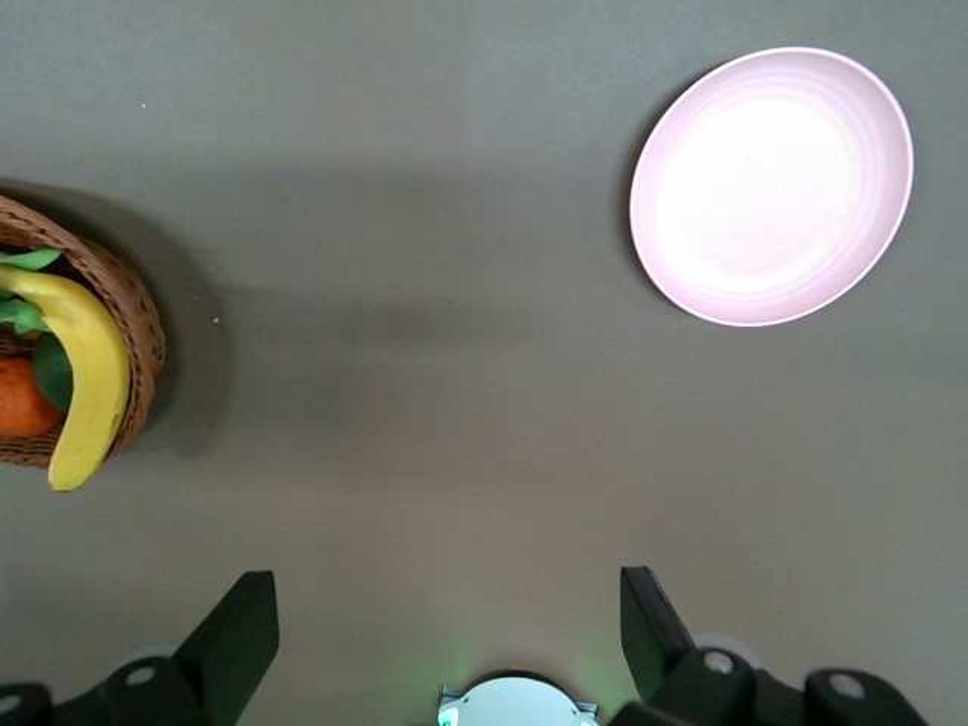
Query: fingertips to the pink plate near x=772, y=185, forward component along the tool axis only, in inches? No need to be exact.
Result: About 11 in
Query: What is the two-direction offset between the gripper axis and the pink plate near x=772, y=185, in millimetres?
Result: Right 227 mm / up 162 mm
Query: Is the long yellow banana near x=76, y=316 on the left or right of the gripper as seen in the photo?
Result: Left
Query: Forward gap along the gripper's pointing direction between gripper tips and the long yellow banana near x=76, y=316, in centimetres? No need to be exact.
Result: About 28 cm
